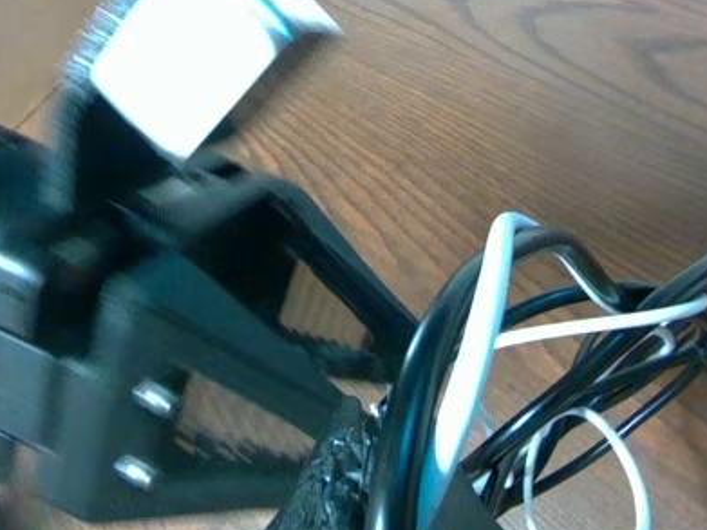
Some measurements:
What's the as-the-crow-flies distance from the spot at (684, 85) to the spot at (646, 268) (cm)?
roughly 14.6 cm
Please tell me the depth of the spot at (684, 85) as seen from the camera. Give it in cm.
It's 40.3 cm away.
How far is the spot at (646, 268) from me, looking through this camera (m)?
The spot at (646, 268) sits about 0.359 m away.
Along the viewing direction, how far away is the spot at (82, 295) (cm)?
I'd say 13.1 cm.
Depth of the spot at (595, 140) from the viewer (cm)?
Around 41.6 cm.
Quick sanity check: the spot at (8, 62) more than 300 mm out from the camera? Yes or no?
yes
